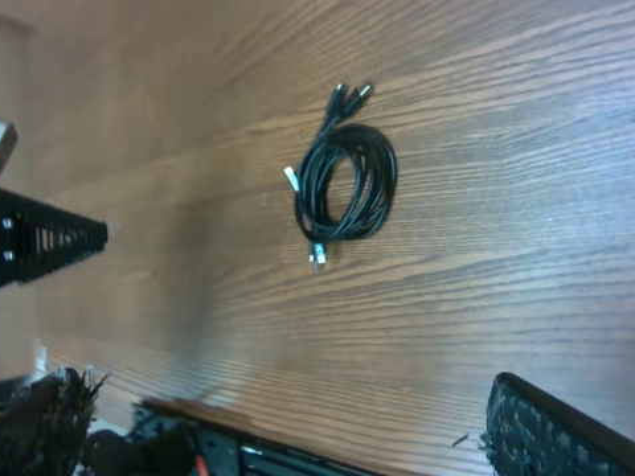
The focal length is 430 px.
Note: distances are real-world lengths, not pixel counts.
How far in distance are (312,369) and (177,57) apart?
0.45 metres

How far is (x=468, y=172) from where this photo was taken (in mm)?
353

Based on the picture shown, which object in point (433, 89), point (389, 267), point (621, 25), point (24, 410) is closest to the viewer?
point (24, 410)

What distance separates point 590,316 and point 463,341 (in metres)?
0.09

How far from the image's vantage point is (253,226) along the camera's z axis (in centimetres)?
50.1

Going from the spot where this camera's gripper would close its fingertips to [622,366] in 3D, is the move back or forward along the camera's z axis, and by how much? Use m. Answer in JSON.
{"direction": "forward", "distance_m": 0.202}

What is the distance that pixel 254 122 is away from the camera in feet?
1.62

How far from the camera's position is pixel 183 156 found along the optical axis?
579 mm

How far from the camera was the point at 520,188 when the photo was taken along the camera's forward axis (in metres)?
0.33

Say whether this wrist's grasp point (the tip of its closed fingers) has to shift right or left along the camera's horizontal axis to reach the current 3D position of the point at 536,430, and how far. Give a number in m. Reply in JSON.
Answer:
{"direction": "right", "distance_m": 0.044}

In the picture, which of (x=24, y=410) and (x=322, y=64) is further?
(x=322, y=64)

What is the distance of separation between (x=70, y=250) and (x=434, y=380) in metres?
0.31

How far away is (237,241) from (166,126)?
0.22 m

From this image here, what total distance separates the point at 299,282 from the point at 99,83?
53.9cm

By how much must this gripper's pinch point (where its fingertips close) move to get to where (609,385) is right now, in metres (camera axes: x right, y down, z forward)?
(0.204, 0.066, 0.207)

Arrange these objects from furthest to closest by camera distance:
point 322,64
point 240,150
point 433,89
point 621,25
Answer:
point 240,150
point 322,64
point 433,89
point 621,25

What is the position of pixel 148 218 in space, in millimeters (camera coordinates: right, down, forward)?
(-254, -29, 632)

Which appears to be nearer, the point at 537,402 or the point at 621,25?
the point at 537,402

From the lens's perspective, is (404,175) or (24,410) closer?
(24,410)

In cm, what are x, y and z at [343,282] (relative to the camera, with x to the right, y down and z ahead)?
(2.5, 4.4, 42.8)

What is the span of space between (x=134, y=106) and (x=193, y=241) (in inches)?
10.01

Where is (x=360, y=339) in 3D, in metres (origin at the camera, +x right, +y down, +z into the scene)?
(0.041, 0.098, 0.418)

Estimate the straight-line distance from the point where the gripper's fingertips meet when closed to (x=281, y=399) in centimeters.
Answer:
41.6

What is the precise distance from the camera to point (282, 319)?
478mm

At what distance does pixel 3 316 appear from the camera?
86.7 centimetres

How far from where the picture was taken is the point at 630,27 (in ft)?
0.95

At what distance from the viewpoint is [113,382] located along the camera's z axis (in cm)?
71.1
